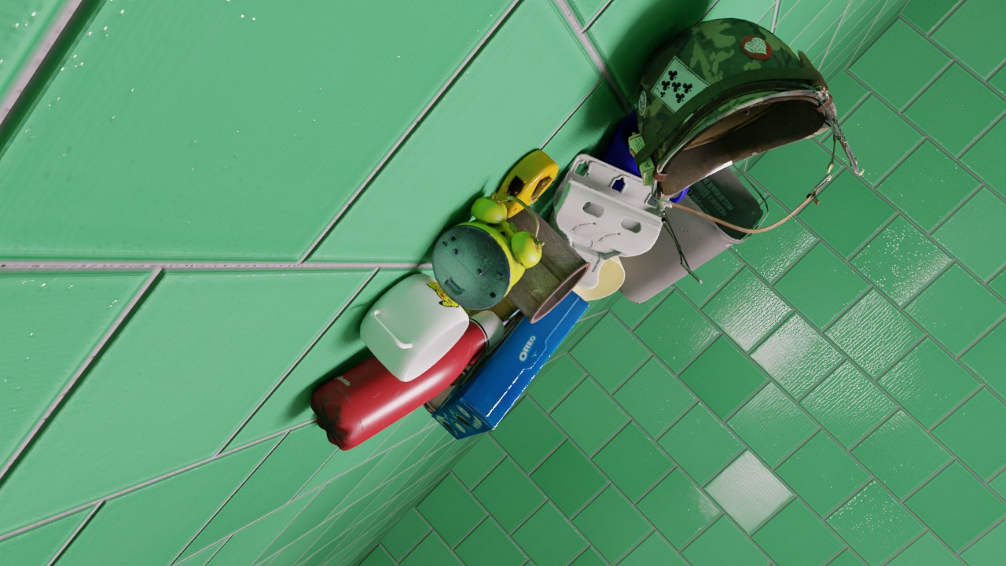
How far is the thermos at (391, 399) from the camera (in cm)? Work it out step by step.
Opposite edges: (320, 427), (500, 319)
True size across the line of sight ≈ 23.4 cm
Size in the image = √((500 - 320)² + (427 - 319)²) = 210 px
Focal length ≈ 720 px
Depth = focal length × true size / size in the image = 720 × 23.4 / 210 = 80.2 cm
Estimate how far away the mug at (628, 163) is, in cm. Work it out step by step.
Opposite edges: (607, 142), (688, 190)
True size across the line of sight ≈ 11.3 cm
Size in the image = √((688 - 607)² + (190 - 142)²) = 94 px
Depth = focal length × true size / size in the image = 720 × 11.3 / 94 = 86.6 cm
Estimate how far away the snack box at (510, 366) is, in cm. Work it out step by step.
Opposite edges: (572, 292), (452, 435)
True size across the line of sight ≈ 24.5 cm
Size in the image = √((572 - 452)² + (435 - 292)²) = 187 px
Depth = focal length × true size / size in the image = 720 × 24.5 / 187 = 94.3 cm
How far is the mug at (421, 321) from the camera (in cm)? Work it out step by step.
Opposite edges: (374, 357), (442, 289)
True size across the line of sight ≈ 9.2 cm
Size in the image = √((442 - 374)² + (357 - 289)²) = 96 px
Depth = focal length × true size / size in the image = 720 × 9.2 / 96 = 69.0 cm
